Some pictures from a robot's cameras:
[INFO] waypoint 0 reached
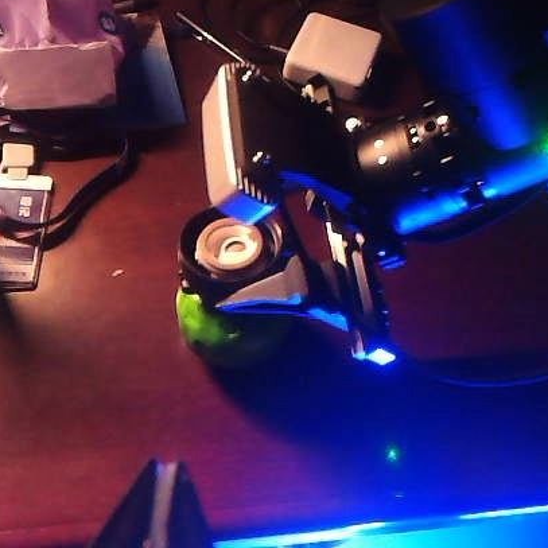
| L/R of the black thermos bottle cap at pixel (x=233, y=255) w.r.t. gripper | right |
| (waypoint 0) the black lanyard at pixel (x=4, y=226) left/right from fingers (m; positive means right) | -0.171 |
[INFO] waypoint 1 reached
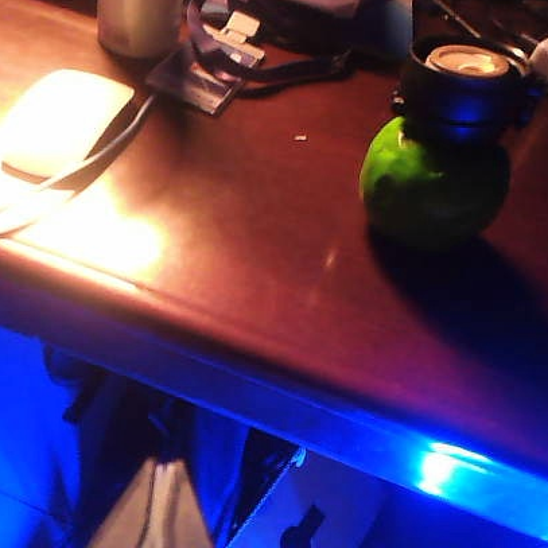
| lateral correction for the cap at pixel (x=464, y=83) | right |
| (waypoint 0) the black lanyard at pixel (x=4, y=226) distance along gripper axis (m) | 0.364 |
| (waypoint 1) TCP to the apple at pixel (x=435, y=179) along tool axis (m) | 0.232 |
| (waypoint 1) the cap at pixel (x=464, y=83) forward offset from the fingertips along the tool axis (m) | 0.235 |
